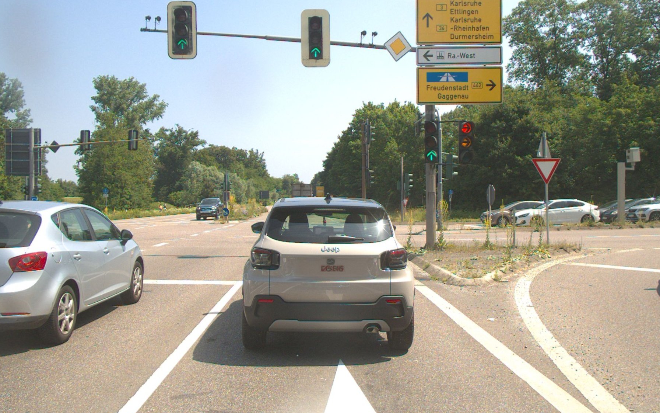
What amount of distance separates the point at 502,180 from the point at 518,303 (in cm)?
4703

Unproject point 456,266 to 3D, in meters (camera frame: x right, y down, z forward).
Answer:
(2.69, 1.22, 12.65)

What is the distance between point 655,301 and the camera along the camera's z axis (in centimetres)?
934

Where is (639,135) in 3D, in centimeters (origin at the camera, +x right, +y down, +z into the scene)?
(2652, -575, 5076)

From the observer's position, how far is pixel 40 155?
4089 cm

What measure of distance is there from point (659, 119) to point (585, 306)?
46.5 meters

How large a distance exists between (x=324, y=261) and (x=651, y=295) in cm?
706

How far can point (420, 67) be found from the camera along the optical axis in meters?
16.5

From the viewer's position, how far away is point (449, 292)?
10069 mm

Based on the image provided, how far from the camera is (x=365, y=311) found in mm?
5501

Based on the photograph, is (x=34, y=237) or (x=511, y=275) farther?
(x=511, y=275)

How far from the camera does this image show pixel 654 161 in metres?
48.5

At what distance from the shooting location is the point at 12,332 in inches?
219

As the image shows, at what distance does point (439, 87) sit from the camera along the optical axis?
1651cm

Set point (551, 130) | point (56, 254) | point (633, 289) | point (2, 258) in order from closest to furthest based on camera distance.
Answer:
point (2, 258) < point (56, 254) < point (633, 289) < point (551, 130)

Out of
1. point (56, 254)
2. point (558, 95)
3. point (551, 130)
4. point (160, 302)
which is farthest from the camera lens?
point (558, 95)

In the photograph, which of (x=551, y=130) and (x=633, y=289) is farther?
(x=551, y=130)

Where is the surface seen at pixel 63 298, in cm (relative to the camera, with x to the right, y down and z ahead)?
(-273, 90, 611)

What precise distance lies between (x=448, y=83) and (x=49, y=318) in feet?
42.8

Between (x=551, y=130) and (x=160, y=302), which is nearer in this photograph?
(x=160, y=302)

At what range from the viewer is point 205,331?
6917mm

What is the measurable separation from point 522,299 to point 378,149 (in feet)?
203

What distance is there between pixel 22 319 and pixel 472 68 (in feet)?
45.0
